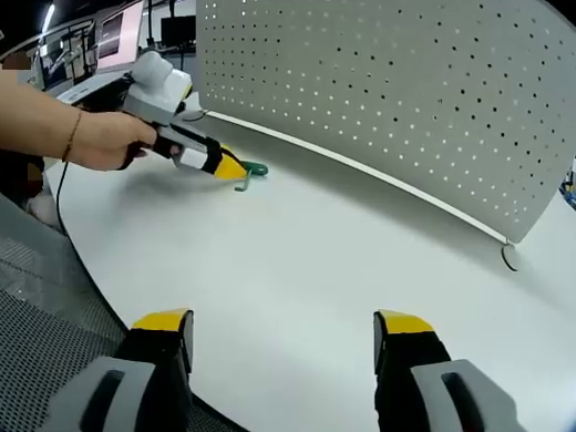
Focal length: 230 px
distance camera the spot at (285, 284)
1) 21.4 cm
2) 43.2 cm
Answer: 1) 21.4 cm
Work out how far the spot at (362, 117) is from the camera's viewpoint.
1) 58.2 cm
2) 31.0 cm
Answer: 2) 31.0 cm
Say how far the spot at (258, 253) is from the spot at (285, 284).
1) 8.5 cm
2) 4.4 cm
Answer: 2) 4.4 cm
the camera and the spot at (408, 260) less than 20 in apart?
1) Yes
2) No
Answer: 1) Yes
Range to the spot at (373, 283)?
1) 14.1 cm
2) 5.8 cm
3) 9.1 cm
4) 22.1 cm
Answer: 4) 22.1 cm
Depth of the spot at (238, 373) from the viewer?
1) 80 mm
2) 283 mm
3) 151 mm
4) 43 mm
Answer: 3) 151 mm
